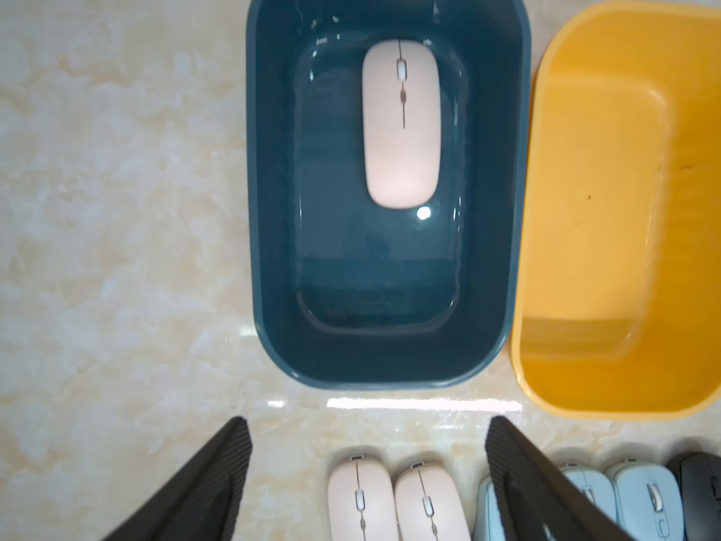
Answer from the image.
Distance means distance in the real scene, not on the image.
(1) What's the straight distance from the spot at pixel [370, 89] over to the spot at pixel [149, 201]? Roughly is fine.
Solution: 7 inches
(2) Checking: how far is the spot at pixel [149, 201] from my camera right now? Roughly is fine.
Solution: 10 inches
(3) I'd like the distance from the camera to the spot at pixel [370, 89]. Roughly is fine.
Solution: 8 inches
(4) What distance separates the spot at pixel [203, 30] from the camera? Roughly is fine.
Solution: 9 inches
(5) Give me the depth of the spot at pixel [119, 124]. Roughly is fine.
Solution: 9 inches
